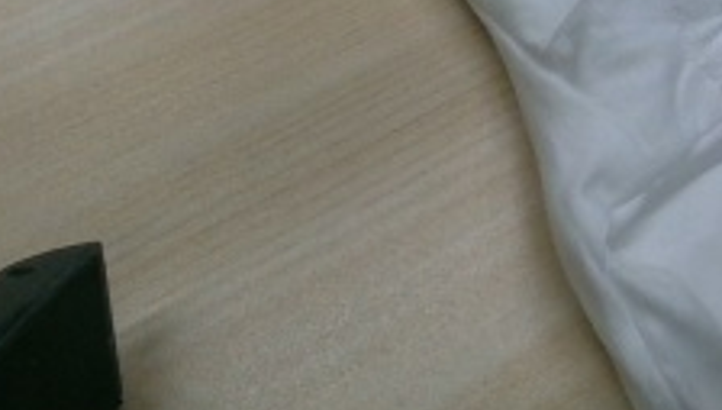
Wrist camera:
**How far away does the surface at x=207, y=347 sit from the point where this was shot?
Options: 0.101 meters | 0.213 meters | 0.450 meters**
0.101 meters

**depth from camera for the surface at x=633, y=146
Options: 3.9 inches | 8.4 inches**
3.9 inches

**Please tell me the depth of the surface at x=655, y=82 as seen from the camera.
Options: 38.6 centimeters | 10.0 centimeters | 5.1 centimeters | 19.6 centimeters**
10.0 centimeters

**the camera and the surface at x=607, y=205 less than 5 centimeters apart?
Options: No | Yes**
No

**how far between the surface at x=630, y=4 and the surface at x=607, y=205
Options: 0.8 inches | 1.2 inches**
1.2 inches

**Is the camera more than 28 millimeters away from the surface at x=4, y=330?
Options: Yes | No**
Yes

